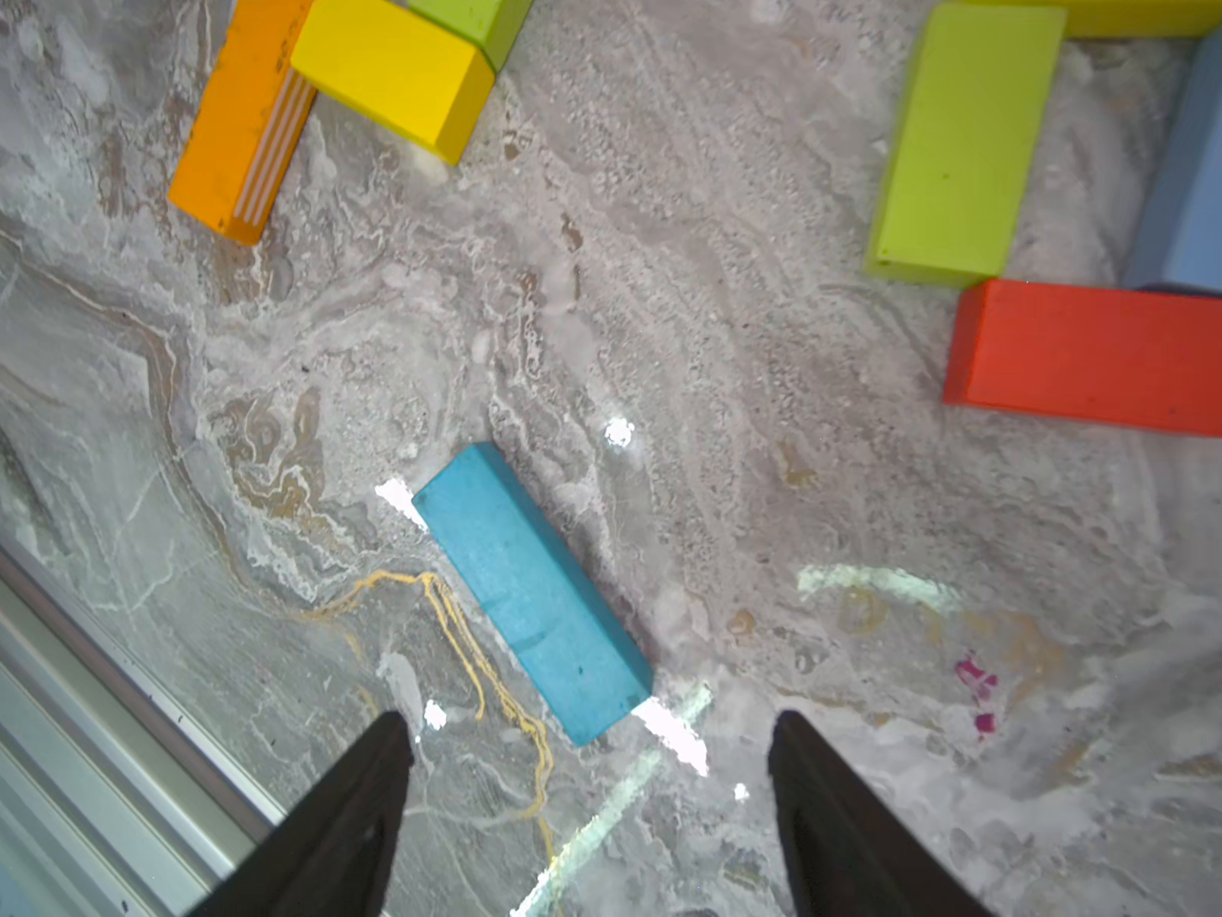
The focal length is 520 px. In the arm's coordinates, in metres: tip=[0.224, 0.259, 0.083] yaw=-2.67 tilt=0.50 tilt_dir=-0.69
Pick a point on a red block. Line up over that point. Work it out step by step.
Red block: at (1150, 361)
Spot straight below the gripper: (634, 615)
Gap right in the image: about 0.125 m
Gap up in the image: about 0.071 m
Image right, in the arm's axes = (cos(yaw), sin(yaw)) = (cos(-2.67), sin(-2.67)) = (-0.891, -0.454)
Image up, in the arm's axes = (-sin(yaw), cos(yaw)) = (0.454, -0.891)
Move = gap right * image right + gap up * image up = 0.125 * (-0.891, -0.454) + 0.071 * (0.454, -0.891) = (-0.079, -0.120) m
Goal = tip + move = (0.224, 0.259) + (-0.079, -0.120) = (0.145, 0.139) m
Distance to move = sqrt((-0.079)^2 + (-0.120)^2) = 0.144 m
Already lined up (within 0.02 m)? 0.144 >= 0.02, so no
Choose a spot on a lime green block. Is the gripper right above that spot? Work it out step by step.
Lime green block: at (982, 68)
Spot straight below the gripper: (634, 615)
Gap right in the image: about 0.087 m
Gap up in the image: about 0.140 m
Image right, in the arm's axes = (cos(yaw), sin(yaw)) = (cos(-2.67), sin(-2.67)) = (-0.891, -0.454)
Image up, in the arm's axes = (-sin(yaw), cos(yaw)) = (0.454, -0.891)
Move = gap right * image right + gap up * image up = 0.087 * (-0.891, -0.454) + 0.140 * (0.454, -0.891) = (-0.014, -0.164) m
Goal = tip + move = (0.224, 0.259) + (-0.014, -0.164) = (0.210, 0.095) m
Distance to move = sqrt((-0.014)^2 + (-0.164)^2) = 0.165 m
Lined up (within 0.02 m)? 0.165 >= 0.02, so no
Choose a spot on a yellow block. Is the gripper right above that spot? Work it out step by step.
Yellow block: at (376, 55)
Spot straight below the gripper: (634, 615)
Gap right in the image: about -0.080 m
Gap up in the image: about 0.164 m
Image right, in the arm's axes = (cos(yaw), sin(yaw)) = (cos(-2.67), sin(-2.67)) = (-0.891, -0.454)
Image up, in the arm's axes = (-sin(yaw), cos(yaw)) = (0.454, -0.891)
Move = gap right * image right + gap up * image up = -0.080 * (-0.891, -0.454) + 0.164 * (0.454, -0.891) = (0.146, -0.110) m
Goal = tip + move = (0.224, 0.259) + (0.146, -0.110) = (0.370, 0.149) m
Distance to move = sqrt(0.146^2 + (-0.110)^2) = 0.183 m
Lined up (within 0.02 m)? 0.183 >= 0.02, so no
